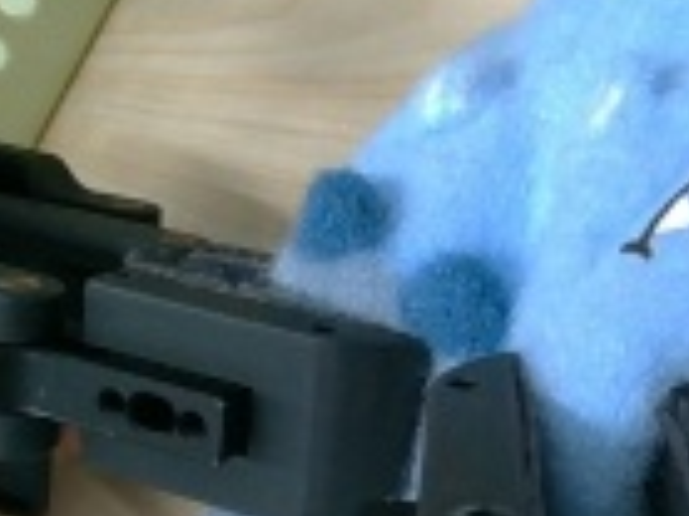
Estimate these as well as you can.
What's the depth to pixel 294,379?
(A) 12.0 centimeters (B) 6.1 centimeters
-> (A)
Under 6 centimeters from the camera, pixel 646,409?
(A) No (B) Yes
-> (A)
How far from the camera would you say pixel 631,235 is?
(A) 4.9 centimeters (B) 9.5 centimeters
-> (B)
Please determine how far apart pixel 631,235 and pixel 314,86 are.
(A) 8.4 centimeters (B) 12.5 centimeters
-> (B)
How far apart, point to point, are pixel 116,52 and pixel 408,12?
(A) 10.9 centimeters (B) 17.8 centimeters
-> (A)
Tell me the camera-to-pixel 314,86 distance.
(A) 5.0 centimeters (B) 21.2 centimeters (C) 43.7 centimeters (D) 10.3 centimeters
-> (B)
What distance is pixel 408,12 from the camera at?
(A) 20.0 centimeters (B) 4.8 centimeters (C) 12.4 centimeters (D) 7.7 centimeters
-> (A)
